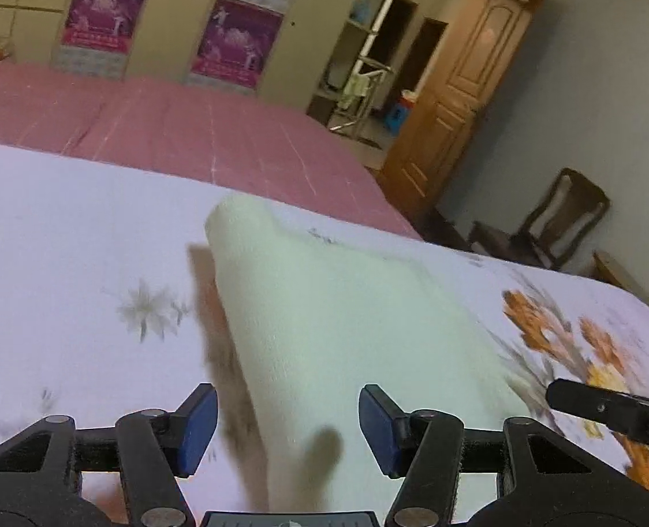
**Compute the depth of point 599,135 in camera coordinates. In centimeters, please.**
218.1

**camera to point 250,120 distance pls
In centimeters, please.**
166.2

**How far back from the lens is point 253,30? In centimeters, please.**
215.2

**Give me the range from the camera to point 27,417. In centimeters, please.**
17.8

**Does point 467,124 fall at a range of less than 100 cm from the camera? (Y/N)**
N

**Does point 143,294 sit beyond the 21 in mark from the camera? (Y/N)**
N

